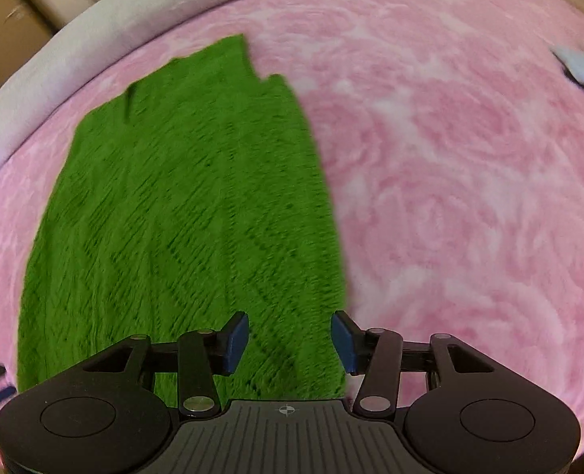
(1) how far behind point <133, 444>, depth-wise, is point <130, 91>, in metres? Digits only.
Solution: 0.338
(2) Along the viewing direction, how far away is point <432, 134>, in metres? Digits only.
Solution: 0.236
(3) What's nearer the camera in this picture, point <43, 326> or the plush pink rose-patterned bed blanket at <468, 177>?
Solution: plush pink rose-patterned bed blanket at <468, 177>
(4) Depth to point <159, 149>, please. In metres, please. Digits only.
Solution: 0.297
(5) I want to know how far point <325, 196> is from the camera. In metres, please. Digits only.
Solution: 0.228
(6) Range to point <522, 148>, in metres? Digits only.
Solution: 0.204
